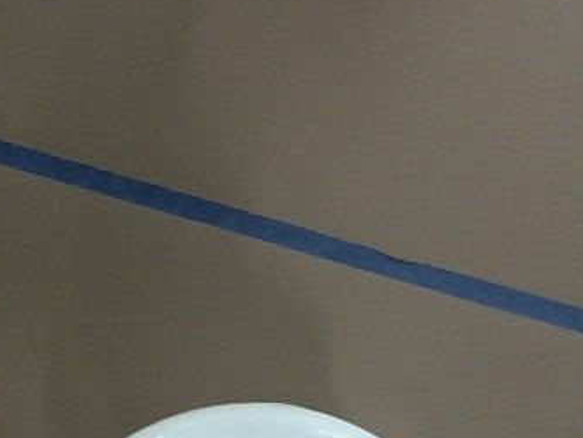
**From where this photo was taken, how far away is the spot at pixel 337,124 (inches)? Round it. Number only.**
13

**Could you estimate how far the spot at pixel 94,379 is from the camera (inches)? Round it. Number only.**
13

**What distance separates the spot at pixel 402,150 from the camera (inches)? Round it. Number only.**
13

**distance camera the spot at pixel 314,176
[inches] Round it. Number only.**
13

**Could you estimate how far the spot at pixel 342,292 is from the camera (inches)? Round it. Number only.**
13

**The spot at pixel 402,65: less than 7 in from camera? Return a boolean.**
False

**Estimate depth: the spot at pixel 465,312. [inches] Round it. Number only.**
13

